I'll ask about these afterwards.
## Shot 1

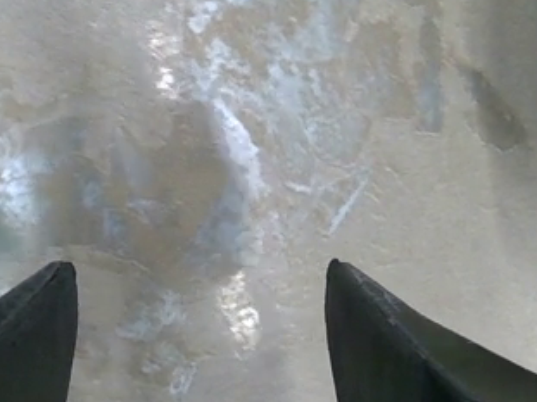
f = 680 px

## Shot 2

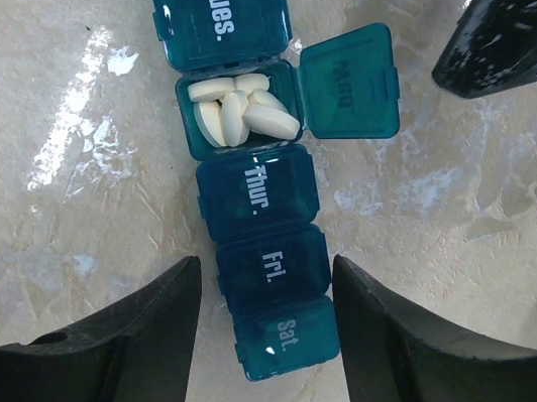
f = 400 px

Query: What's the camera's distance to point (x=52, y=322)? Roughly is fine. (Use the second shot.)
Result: The depth is 16 cm.
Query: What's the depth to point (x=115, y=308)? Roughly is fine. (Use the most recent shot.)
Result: Its depth is about 9 cm.
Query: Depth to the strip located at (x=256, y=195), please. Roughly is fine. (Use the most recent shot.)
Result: Its depth is about 13 cm.
